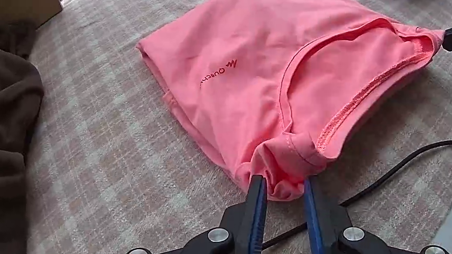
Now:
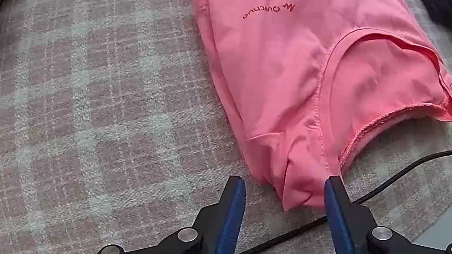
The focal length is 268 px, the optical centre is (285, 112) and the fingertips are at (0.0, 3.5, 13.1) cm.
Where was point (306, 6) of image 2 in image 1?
[246, 55]
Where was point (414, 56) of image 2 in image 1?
[367, 37]
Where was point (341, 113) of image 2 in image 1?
[309, 124]
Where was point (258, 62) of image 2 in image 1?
[219, 117]
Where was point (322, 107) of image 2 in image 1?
[287, 126]
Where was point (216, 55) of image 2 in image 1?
[197, 131]
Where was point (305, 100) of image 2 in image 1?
[271, 129]
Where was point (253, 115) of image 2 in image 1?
[232, 159]
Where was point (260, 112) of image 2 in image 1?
[236, 154]
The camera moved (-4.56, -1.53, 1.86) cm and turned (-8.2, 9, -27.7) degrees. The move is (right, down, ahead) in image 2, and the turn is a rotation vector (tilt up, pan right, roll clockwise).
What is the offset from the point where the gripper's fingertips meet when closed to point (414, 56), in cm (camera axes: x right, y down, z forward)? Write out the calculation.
In image 1: (367, 37)
Lens distortion: too large to triangulate
Depth ≈ 22.7 cm
Right of the camera ≈ 12.0 cm
Down from the camera ≈ -5.3 cm
Offset = (right, down, depth) − fingertips = (12.0, -5.3, 22.7) − (0.0, 3.5, 13.1) = (12.0, -8.8, 9.6) cm
Between the fingers? no
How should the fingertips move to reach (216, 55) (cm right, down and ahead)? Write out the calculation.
In image 1: (197, 131)
Lens distortion: small
Corrected for the turn = (197, 131) rotated by (8.2, -9, 27.7) degrees = (158, 37)
Parallax in x = 158 − 216 = -58 px
Pixels from centre = 158 − 285 = -127 px
Depth = (focal length × move right − pixels from centre × move ahead) ÷ parallax = (268 × (-4.56) − (-127) × 1.86) ÷ (-58) = (-1222.08 − (-236.22)) ÷ (-58) = -985.86 ÷ (-58) = 17.0 cm
Right of the camera ≈ -4.6 cm
Down from the camera ≈ -3.8 cm
Offset = (right, down, depth) − fingertips = (-4.6, -3.8, 17.0) − (0.0, 3.5, 13.1) = (-4.6, -7.3, 3.9) cm
Between the fingers? no
